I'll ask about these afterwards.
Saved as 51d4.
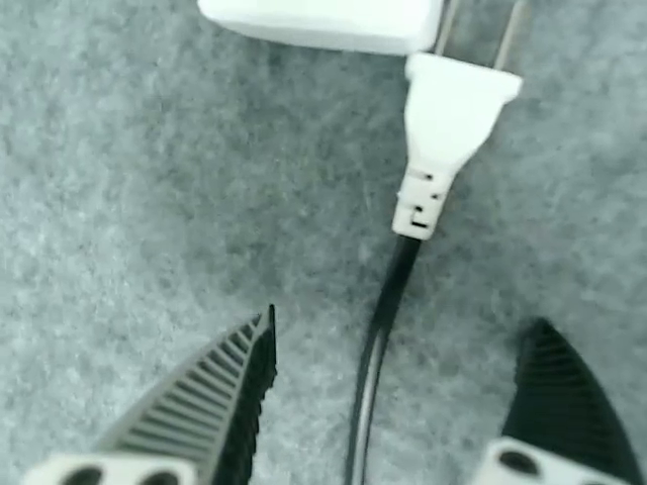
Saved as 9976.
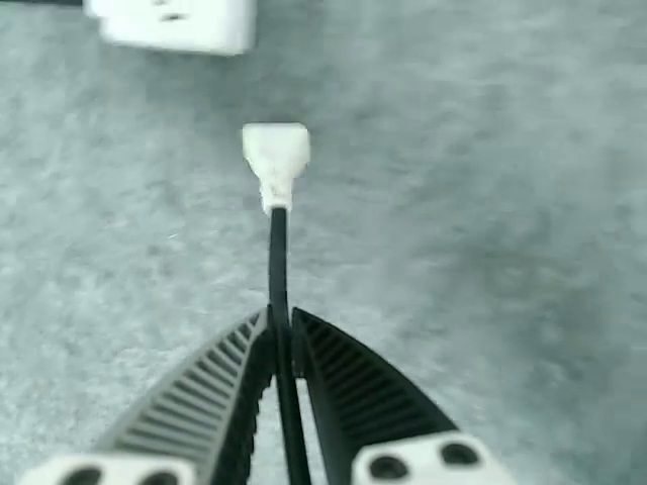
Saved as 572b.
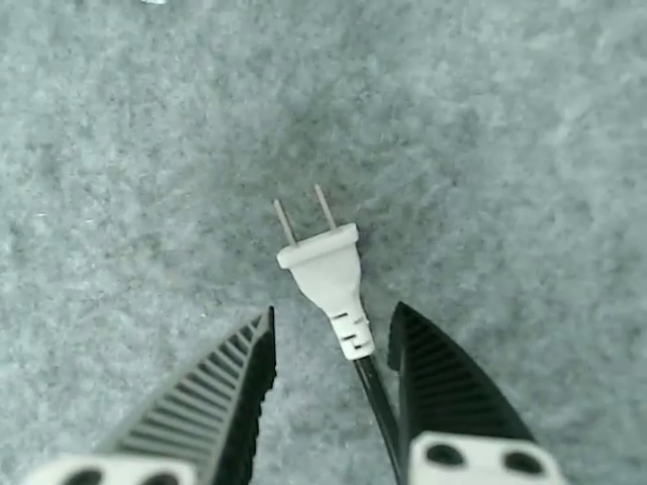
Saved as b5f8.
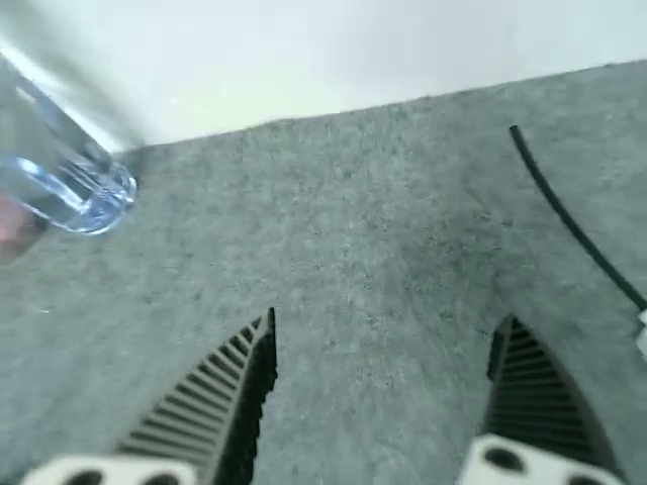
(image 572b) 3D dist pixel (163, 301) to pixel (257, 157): 5.9 cm
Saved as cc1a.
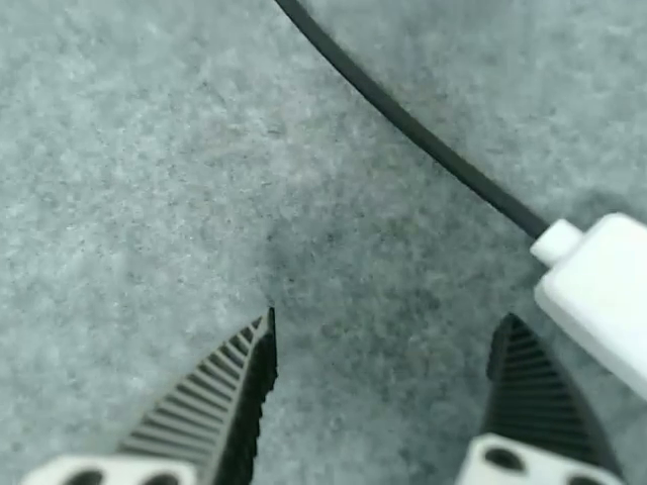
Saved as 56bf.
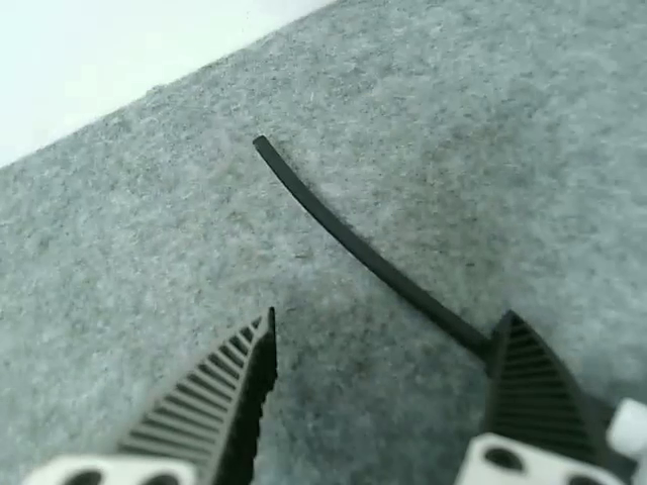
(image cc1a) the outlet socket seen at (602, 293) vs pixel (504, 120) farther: Pixel (504, 120)
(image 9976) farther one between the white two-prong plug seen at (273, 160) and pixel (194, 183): Pixel (194, 183)
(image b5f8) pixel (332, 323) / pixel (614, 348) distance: 15.5 cm
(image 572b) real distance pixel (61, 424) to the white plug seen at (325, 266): 11.6 cm
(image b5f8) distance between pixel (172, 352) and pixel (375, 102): 22.2 cm
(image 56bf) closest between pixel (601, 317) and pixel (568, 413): Pixel (568, 413)
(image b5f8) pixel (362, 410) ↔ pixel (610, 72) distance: 28.1 cm
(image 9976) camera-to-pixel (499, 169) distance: 18.8 cm
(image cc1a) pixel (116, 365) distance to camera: 14.7 cm
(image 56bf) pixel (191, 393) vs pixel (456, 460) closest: Pixel (191, 393)
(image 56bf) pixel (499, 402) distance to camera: 9.0 cm
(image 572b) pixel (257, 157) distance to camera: 14.8 cm
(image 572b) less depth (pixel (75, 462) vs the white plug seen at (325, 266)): Pixel (75, 462)
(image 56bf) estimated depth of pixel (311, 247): 15.7 cm
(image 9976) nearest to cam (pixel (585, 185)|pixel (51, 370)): Pixel (585, 185)
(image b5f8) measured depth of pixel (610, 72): 31.4 cm
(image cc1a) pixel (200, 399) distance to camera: 9.0 cm
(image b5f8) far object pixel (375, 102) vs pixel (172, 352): Pixel (375, 102)
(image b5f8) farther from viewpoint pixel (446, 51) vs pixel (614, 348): Pixel (446, 51)
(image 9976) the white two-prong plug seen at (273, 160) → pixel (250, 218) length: 5.3 cm
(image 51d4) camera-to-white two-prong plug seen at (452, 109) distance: 10.0 cm
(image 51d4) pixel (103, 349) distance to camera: 14.2 cm
